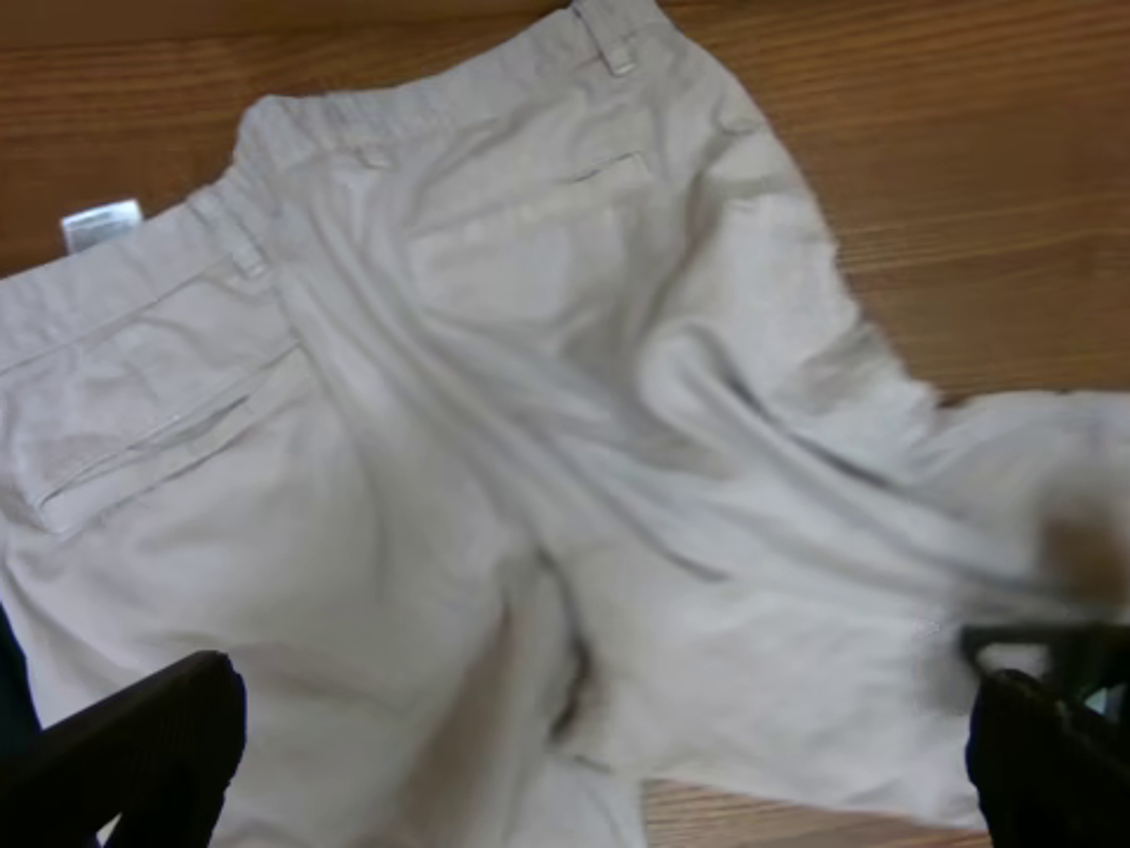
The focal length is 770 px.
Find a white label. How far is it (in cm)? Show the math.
Location: (104, 222)
Edge pixels: (66, 237), (137, 207)
Size in the image = √((137 - 66)² + (237 - 207)²) = 77 px
Real size ≈ 3.9 cm
Depth = focal length × real size / size in the image = 770 × 3.9 / 77 = 39.0 cm
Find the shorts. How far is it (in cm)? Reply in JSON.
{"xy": [455, 432], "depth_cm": 39.5}
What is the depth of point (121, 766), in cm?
7.2
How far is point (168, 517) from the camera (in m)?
0.38
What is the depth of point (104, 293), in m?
0.39
